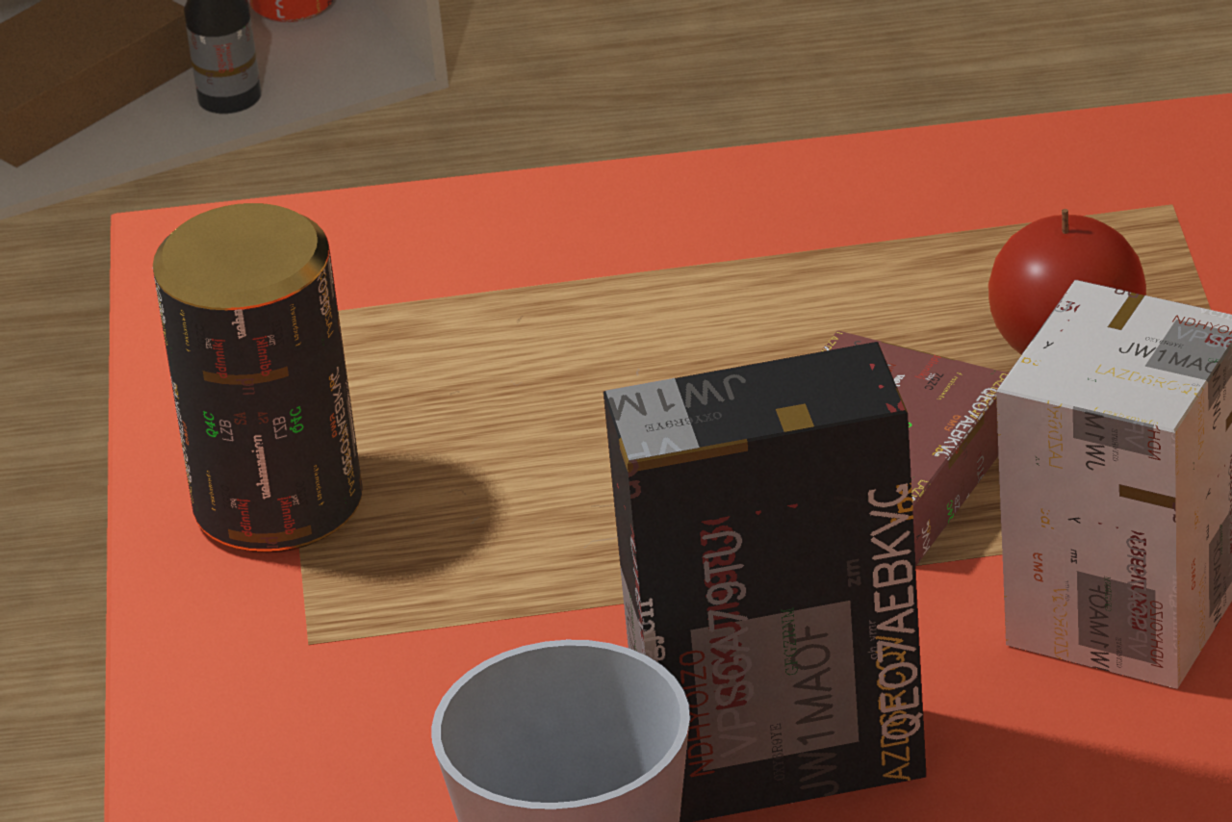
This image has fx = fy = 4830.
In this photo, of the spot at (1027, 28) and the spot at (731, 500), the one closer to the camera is the spot at (731, 500).
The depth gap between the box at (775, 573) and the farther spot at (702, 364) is 0.3 metres.
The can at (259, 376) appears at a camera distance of 1.8 metres.
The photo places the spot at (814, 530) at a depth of 1.6 metres.
